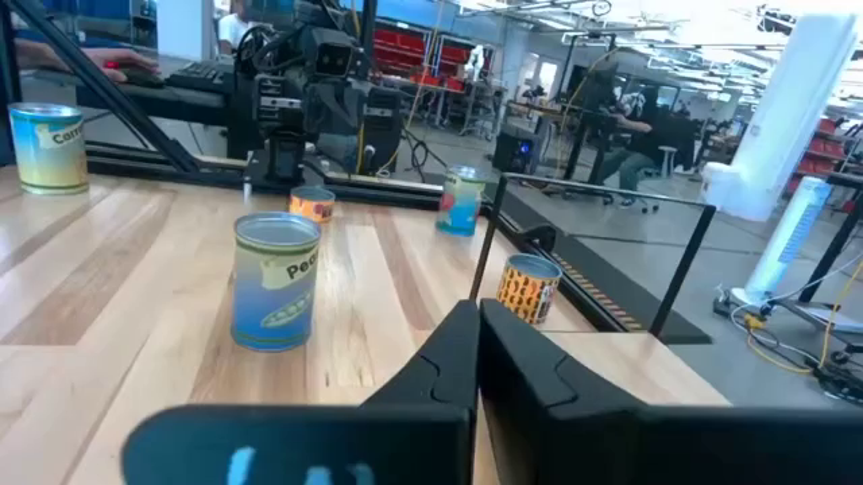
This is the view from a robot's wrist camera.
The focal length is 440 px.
Operator: In a mirror-image copy of the picture, is the blue-based can seen at <277, 235> farther right than the orange-patterned can seen at <531, 274>?
Robot: yes
Operator: Which side of the blue-based can seen at <277, 235> would I tap, left or right as seen in the image, to move it farther from the orange-patterned can seen at <531, 274>?
Robot: right
